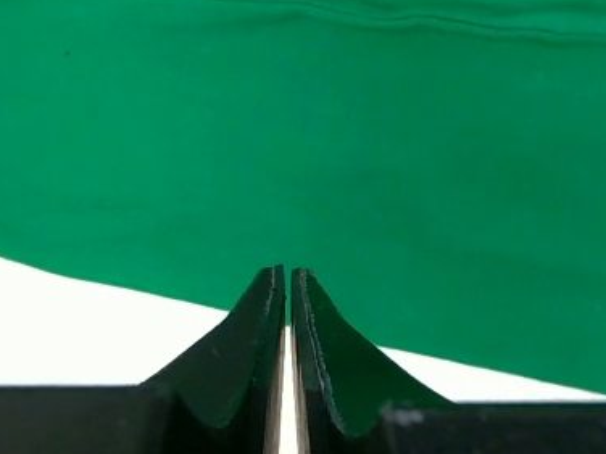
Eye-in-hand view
Query: How do the spot at pixel [44, 53] and the spot at pixel [603, 192] compare, which is closer to the camera?
Result: the spot at pixel [603, 192]
Query: Figure out whether the spot at pixel [595, 155] or the spot at pixel [124, 71] is nearer the camera.
Result: the spot at pixel [595, 155]
Query: The spot at pixel [584, 305] is how far from the camera? A rough figure will do.
Result: 21cm
Query: The spot at pixel [598, 119] — depth? A rough figure will do.
Result: 19cm
